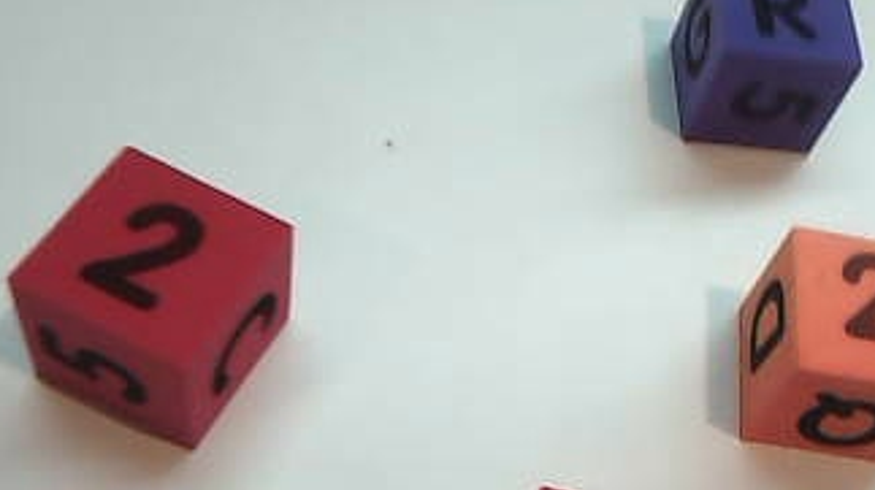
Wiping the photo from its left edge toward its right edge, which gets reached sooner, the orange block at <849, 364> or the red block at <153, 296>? The red block.
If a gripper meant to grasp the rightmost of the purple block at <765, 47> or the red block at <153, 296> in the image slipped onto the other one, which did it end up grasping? The red block.
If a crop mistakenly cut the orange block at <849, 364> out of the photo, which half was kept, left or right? Left.
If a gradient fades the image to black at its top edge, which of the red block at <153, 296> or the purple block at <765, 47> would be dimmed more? The purple block.
